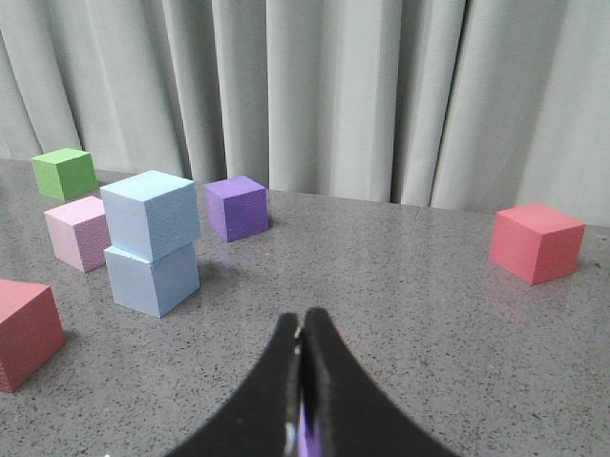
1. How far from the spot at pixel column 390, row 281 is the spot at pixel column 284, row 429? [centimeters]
44.4 centimetres
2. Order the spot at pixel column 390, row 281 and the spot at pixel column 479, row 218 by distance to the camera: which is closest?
the spot at pixel column 390, row 281
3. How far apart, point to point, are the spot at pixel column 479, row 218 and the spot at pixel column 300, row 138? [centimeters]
28.5 centimetres
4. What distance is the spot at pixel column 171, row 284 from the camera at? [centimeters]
45.4 centimetres
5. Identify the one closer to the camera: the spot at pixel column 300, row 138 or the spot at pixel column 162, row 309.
the spot at pixel column 162, row 309
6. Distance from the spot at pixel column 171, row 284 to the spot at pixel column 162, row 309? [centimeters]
2.4 centimetres
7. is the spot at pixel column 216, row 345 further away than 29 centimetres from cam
yes
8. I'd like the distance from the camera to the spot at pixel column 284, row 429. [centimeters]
6.8 centimetres
